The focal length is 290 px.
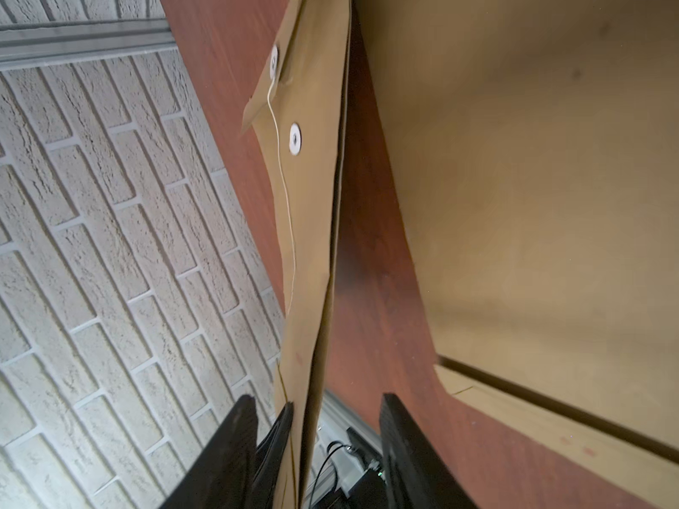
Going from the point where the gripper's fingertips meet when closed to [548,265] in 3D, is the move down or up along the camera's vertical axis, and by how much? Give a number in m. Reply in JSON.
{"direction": "up", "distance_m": 0.044}

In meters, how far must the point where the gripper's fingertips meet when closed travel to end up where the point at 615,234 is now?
0.135

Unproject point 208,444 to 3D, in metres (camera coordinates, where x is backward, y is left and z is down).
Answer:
(-0.070, 0.033, 0.044)

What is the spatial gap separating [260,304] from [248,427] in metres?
0.577

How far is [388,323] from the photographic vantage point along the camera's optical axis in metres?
0.290

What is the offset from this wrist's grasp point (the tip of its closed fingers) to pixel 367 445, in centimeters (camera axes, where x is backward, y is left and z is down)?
(-38.8, -5.1, 24.7)

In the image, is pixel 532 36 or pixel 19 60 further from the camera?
pixel 19 60

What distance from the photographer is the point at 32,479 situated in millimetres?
445

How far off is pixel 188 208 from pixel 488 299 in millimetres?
545

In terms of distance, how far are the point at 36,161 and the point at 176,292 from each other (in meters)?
0.292

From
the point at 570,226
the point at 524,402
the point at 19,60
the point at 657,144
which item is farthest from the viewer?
the point at 19,60

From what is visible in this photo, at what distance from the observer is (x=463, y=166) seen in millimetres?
163

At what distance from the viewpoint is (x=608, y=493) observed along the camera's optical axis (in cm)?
18.1

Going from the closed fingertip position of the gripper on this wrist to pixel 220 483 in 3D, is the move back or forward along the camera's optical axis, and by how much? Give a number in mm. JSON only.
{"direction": "back", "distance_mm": 33}

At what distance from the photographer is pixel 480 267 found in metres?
0.181

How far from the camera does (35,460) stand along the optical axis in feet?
1.465

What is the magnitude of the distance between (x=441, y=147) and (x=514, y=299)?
0.301 ft

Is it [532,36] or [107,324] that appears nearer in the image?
[532,36]

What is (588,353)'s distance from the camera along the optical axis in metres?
0.154

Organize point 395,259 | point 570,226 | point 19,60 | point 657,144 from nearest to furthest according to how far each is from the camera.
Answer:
point 657,144 → point 570,226 → point 395,259 → point 19,60

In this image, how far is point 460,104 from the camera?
15.0 cm

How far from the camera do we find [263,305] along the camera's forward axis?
0.643 meters

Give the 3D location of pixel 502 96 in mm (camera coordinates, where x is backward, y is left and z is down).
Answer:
(-135, -74, -67)

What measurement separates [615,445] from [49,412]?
714 mm

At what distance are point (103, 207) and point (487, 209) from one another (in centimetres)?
58.6

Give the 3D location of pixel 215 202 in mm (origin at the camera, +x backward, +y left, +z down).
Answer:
(-576, 259, -102)

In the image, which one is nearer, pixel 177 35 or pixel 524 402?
pixel 524 402
